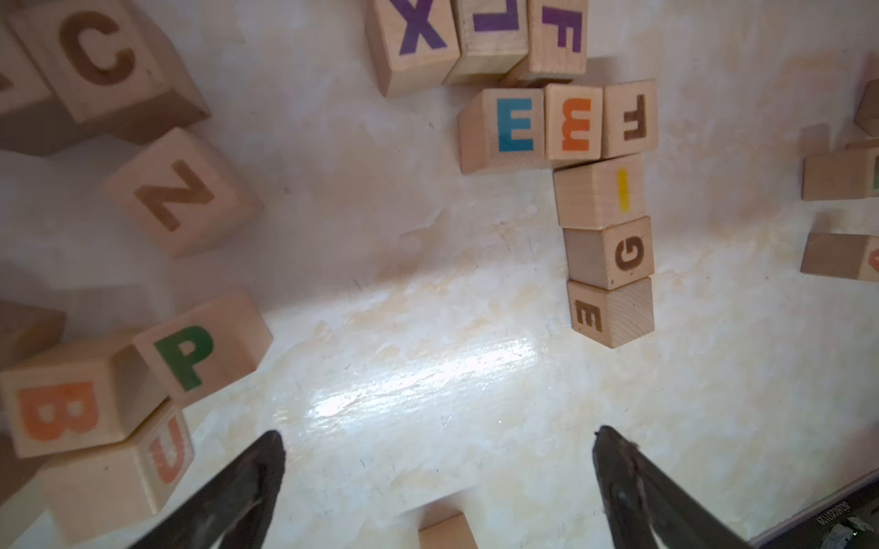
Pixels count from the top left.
Q1. Is the orange-lettered block at (108, 487) rightward of where the gripper currently is? Write 1 for yes and 0 for no.
A1. 0

Q2. how far is the cube at (203, 349) off the gripper centerline, left or right in centimetres? Positive means right.
A2. -8.3

Q3. Advance the TCP 5.3 cm along its approach direction: would it remain short of the cube at (203, 349)? Write 1 for yes and 0 for no.
A3. 0

Q4. How far is the orange-lettered block at (108, 487) from where the picture was taken in centimetres?
A4. 10.9

